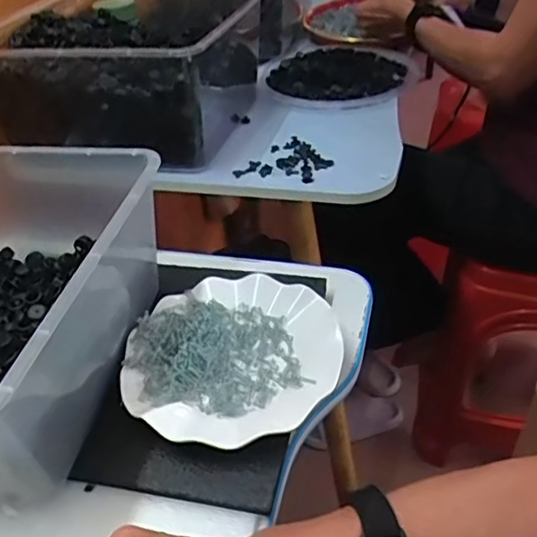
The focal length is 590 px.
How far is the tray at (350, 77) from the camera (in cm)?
89.0
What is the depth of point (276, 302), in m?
0.495
